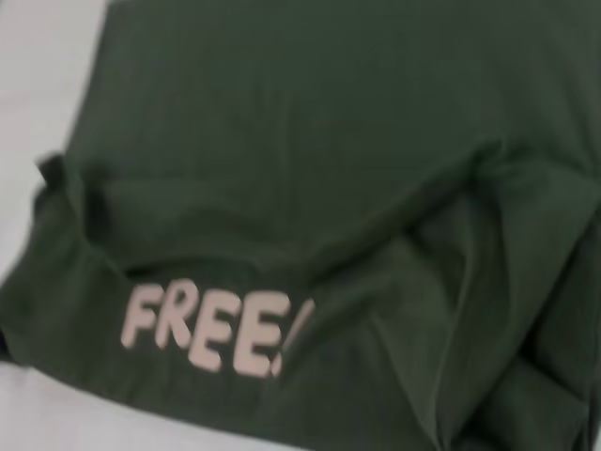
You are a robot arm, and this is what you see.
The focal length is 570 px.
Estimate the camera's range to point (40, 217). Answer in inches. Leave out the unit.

23.0

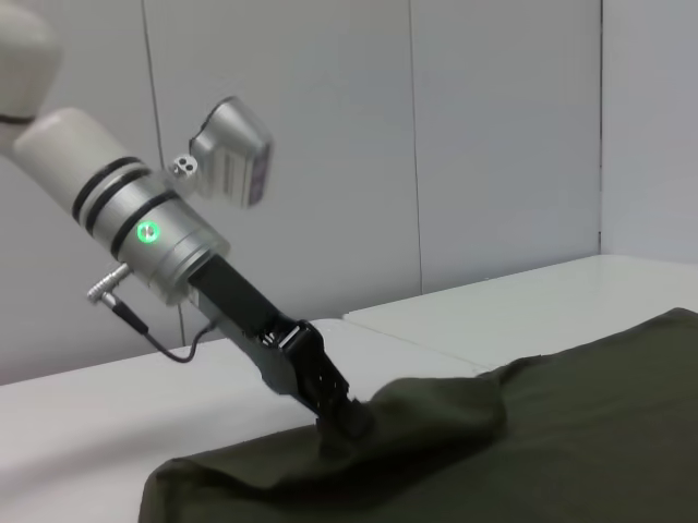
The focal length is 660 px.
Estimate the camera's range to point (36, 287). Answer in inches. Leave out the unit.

32.2

